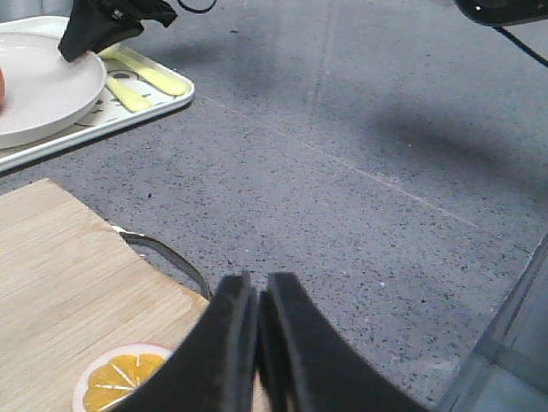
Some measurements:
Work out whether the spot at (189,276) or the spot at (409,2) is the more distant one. spot at (409,2)
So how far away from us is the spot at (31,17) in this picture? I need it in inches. 25.9
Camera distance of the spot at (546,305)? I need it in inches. 47.3
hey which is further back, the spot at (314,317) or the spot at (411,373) spot at (411,373)
